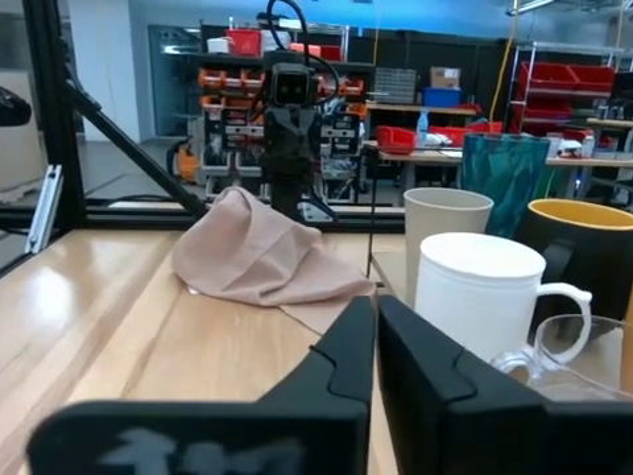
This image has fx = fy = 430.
How far away from the viewer does the spot at pixel (5, 188) sit? Tell me briefly.

The z-distance from the camera to the spot at pixel (5, 188) is 3358 millimeters.

Would you say the spot at pixel (592, 153) sits under 6000 millimeters away from the camera?

Yes

Guess how far the spot at pixel (491, 185) is from the lens. Tell me briefly.

The camera sees the spot at pixel (491, 185) at a depth of 421 millimeters.

I need to know: is the spot at pixel (41, 383) nearer the camera than the spot at pixel (103, 247) is?

Yes

How far apart, point to point, are the spot at pixel (41, 383) and the spot at pixel (103, 247)? Tell me briefly.

The spot at pixel (41, 383) and the spot at pixel (103, 247) are 325 millimeters apart.

From this vantage point, how far off is the spot at pixel (201, 374)? Tell me briefly.

From the lens, the spot at pixel (201, 374) is about 374 millimeters away.

How far does the camera sit from the spot at pixel (86, 256)? Tell me briefly.

From where the picture was taken, the spot at pixel (86, 256) is about 613 millimeters away.

